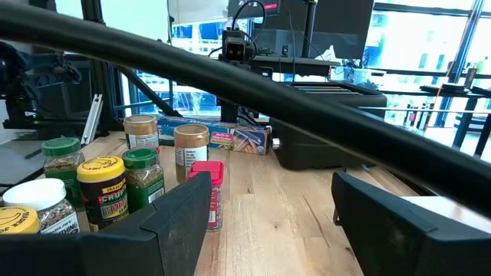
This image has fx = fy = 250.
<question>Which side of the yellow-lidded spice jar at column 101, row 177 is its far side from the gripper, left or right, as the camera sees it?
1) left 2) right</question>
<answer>1</answer>
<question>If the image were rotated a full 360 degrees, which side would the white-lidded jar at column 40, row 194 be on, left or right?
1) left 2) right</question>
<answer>1</answer>
